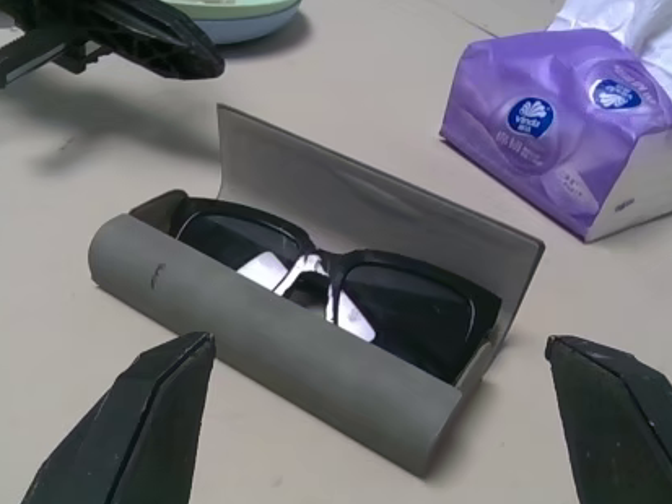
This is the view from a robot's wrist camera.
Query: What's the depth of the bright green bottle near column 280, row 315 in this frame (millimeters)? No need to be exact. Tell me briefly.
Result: This photo doesn't show any bright green bottle.
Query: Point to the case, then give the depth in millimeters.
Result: column 272, row 342, 223 millimetres
